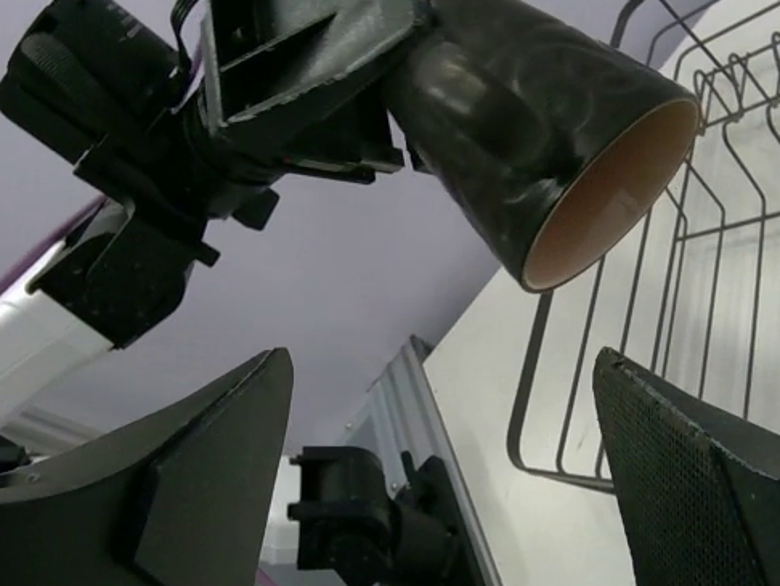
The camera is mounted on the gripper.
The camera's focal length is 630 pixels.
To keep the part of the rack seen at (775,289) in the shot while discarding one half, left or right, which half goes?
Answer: left
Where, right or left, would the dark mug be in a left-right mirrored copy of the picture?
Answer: left
